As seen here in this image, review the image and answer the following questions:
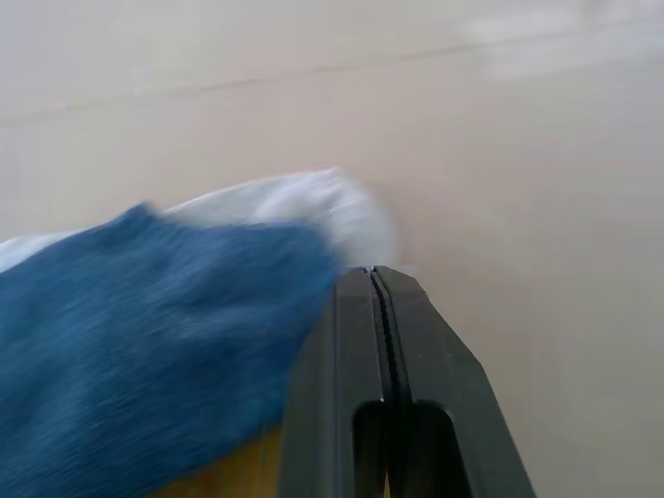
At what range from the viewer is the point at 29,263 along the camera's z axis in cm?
12.0

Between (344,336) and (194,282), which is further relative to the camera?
(194,282)

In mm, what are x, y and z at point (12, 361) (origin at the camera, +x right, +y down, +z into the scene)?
(-74, 26, 93)

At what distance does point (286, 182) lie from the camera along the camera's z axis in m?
0.15

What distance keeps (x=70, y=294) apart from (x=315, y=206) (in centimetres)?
7.7

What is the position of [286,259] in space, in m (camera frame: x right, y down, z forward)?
(-0.012, 0.002, 0.111)

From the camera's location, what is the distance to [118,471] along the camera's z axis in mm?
76

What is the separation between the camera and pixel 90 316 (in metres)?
0.10

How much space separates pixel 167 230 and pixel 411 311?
87 mm

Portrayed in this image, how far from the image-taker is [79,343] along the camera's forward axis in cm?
9.2

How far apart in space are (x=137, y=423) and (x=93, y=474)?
1.1 cm

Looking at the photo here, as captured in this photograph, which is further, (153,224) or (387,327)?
(153,224)

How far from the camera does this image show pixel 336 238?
0.13 metres

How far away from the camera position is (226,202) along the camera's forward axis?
0.491ft

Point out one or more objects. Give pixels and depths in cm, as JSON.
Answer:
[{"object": "blue sock", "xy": [156, 341], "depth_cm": 8.9}, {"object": "light sock", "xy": [310, 202], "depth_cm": 14.2}]

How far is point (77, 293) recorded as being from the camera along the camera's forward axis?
0.350ft

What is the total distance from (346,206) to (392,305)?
7.1 centimetres
